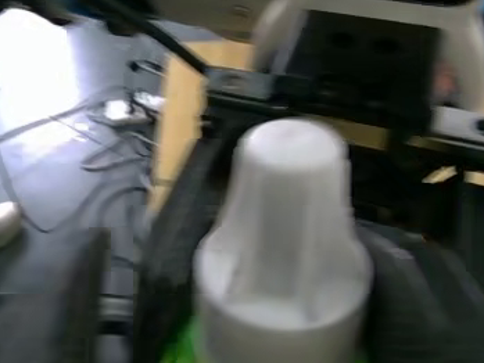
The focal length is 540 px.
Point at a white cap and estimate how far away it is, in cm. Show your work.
Position in the image: (283, 266)
Edges: (194, 263), (369, 263)
Size in pixels = 369 - 194 = 175 px
Physical size ~ 2.7 cm
Depth = focal length * physical size / size in pixels = 540 * 2.7 / 175 = 8.3 cm
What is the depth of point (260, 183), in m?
0.078
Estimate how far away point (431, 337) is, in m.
0.066
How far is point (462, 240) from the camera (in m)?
0.120
